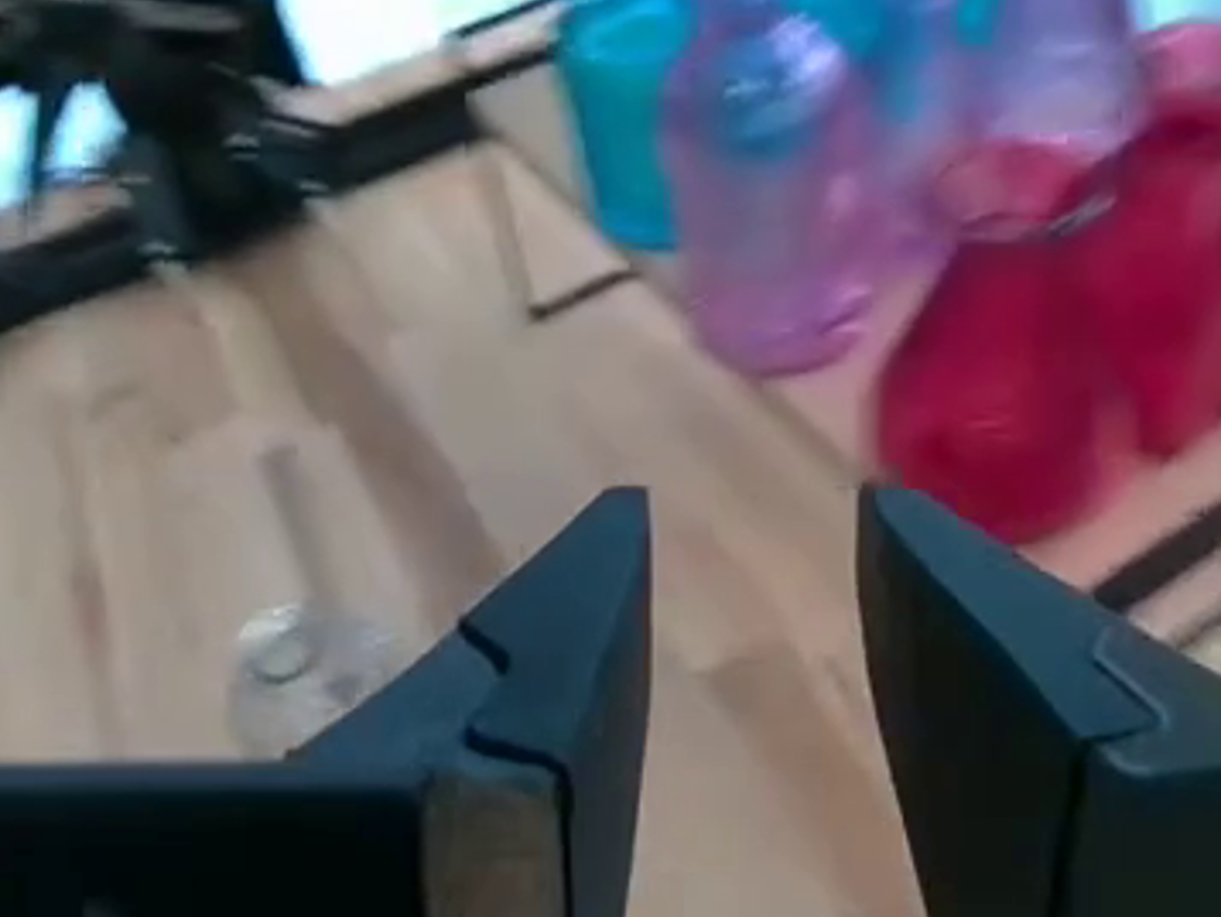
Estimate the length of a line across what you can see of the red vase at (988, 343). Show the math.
Real size ≈ 5.0 cm
Edge pixels: (897, 343), (1092, 343)
Size in the image = 1092 - 897 = 195 px
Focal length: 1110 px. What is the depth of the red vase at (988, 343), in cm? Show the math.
Depth = focal length · real size / size in the image = 1110 · 5.0 / 195 = 28.5 cm
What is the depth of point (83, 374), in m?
0.676
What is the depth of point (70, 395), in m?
0.663
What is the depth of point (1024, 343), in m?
0.285
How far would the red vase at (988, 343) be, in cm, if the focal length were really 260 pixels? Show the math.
Depth = focal length · real size / size in the image = 260 · 5.0 / 195 = 6.7 cm
